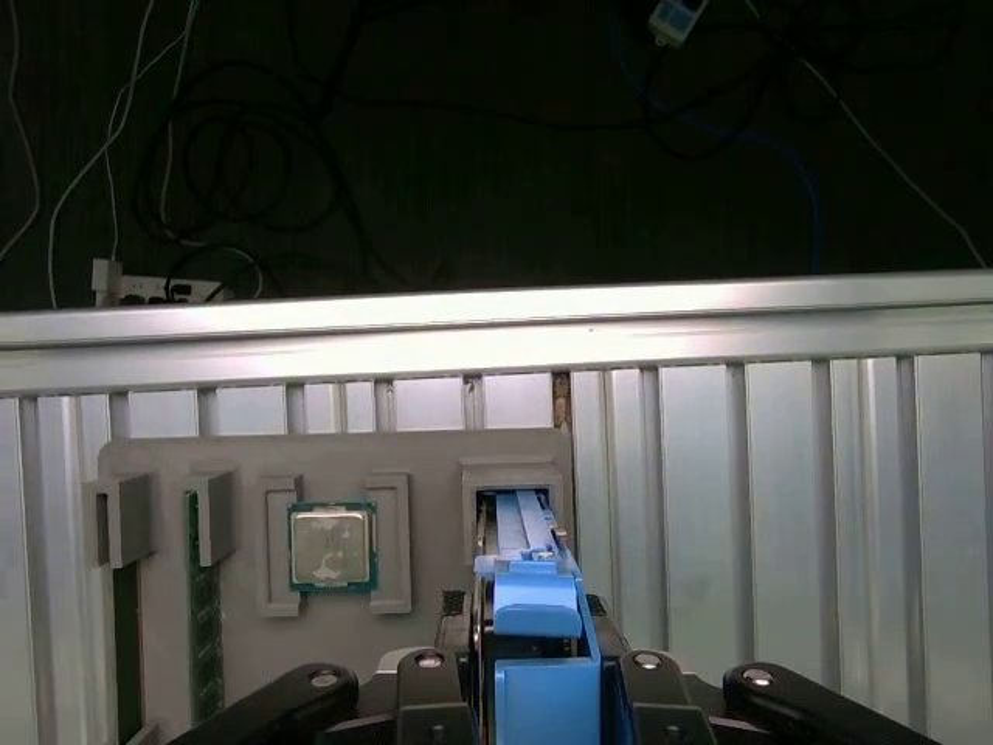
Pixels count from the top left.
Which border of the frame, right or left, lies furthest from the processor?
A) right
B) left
A) right

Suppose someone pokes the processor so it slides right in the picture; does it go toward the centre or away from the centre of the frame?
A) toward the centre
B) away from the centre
A) toward the centre

